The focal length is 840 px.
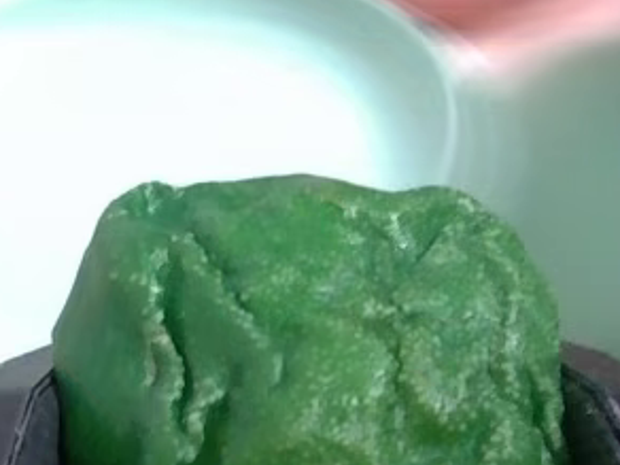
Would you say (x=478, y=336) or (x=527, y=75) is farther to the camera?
(x=527, y=75)

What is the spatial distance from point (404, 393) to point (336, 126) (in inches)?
7.75

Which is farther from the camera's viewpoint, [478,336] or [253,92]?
[253,92]

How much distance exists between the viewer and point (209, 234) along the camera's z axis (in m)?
0.083

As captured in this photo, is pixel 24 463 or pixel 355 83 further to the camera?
pixel 355 83

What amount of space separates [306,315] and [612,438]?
0.093ft

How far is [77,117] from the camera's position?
0.275 m

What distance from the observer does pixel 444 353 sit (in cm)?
7.8

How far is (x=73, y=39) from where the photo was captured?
30.6 centimetres

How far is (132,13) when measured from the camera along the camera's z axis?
313 millimetres

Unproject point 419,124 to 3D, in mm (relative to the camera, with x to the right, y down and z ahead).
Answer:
(33, -33, 265)

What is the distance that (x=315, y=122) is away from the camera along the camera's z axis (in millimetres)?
267

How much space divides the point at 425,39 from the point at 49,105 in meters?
0.130

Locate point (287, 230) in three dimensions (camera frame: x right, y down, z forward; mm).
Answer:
(-2, 0, 84)

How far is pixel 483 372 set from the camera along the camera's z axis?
0.257ft

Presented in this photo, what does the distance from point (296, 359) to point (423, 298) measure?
0.049ft

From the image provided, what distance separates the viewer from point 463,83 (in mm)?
285

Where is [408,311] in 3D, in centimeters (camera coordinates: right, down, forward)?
(0.9, 0.7, 7.9)

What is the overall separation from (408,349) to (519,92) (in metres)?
0.219

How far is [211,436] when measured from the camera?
2.81 inches
